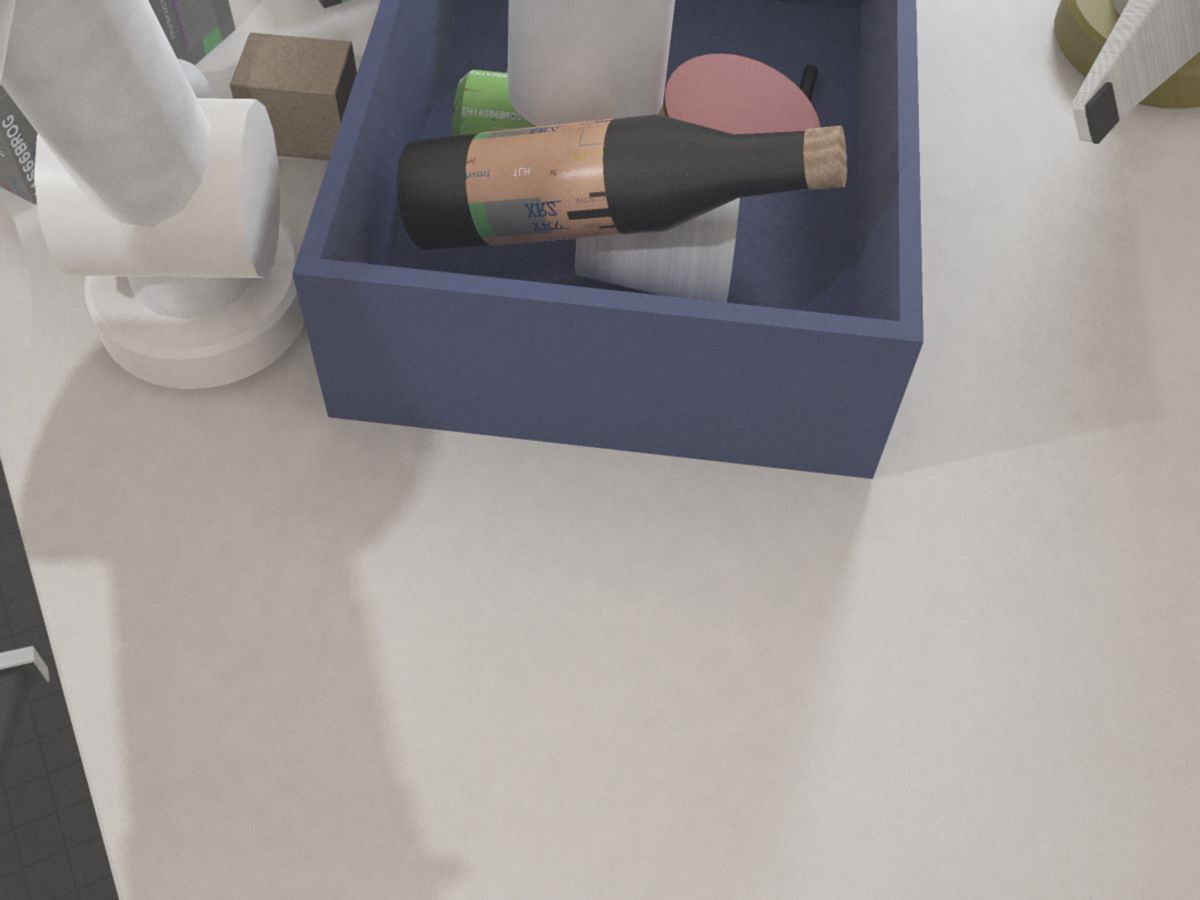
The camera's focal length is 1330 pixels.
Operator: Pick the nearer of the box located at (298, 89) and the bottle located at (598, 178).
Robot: the bottle
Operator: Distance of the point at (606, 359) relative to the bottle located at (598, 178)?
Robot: ~3.7 in
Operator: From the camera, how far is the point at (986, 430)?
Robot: ~29.2 in
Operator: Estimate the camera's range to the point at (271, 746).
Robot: ~24.8 in
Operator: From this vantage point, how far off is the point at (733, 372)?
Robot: ~26.0 in
